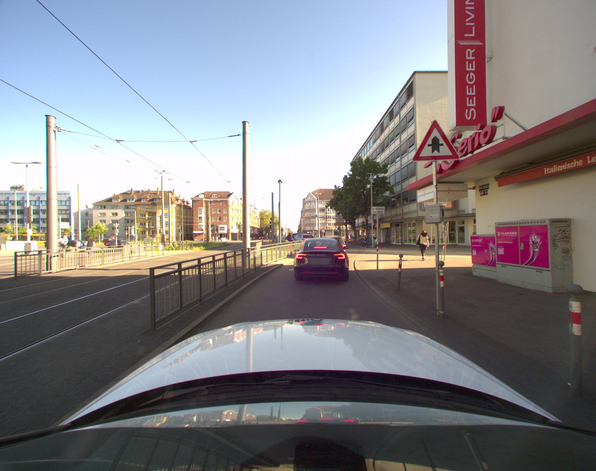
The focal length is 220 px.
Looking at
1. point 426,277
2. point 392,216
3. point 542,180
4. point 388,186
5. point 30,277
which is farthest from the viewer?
point 392,216

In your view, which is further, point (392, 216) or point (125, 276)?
point (392, 216)

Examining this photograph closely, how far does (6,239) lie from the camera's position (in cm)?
3678

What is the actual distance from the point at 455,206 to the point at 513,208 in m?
21.4

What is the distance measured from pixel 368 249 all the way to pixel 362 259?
9.35m

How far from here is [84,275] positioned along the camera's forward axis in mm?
8878

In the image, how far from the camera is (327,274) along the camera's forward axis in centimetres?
686

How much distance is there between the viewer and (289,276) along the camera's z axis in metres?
8.22

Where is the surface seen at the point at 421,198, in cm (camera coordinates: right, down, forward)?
(480, -141, 896)

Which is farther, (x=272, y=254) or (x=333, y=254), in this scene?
(x=272, y=254)

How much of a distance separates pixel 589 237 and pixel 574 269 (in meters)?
0.78

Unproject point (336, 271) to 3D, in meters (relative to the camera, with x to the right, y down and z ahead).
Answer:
(1.09, 1.13, 6.95)

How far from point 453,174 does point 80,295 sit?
1116cm

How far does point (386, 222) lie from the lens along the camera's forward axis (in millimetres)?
30669

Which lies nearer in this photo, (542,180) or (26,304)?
(26,304)

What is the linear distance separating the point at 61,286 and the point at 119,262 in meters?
7.03

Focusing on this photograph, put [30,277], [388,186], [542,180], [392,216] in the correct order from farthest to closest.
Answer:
[392,216]
[388,186]
[30,277]
[542,180]

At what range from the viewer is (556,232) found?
17.2ft

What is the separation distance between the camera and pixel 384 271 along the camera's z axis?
29.2ft

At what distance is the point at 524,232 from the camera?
575cm

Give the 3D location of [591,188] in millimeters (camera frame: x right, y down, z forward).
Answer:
(6259, -981, 4819)

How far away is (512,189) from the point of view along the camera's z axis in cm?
658

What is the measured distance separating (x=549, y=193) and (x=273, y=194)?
909 inches
